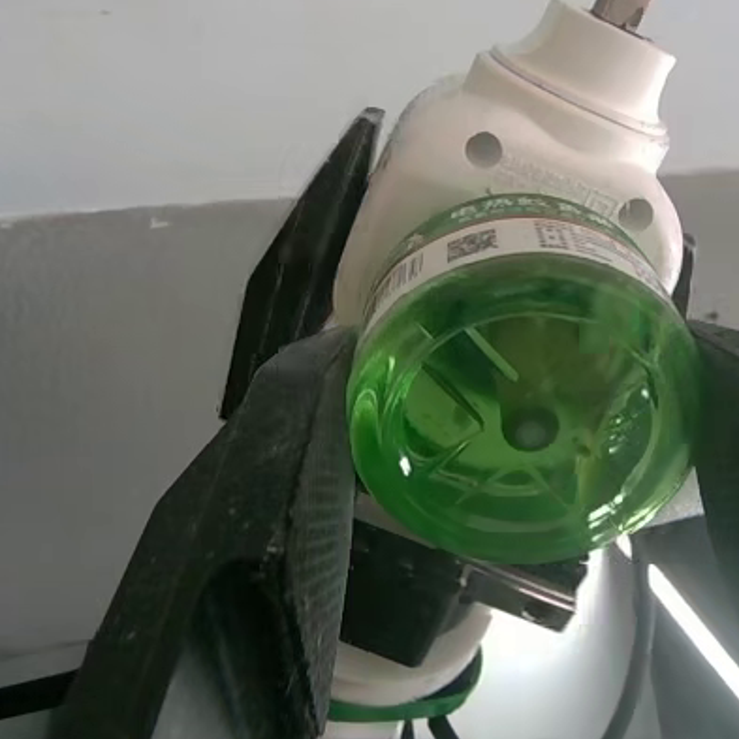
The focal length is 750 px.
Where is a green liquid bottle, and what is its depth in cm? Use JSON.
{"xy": [523, 397], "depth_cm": 9.0}
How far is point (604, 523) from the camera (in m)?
0.093
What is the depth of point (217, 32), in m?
0.398
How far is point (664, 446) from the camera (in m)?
0.090
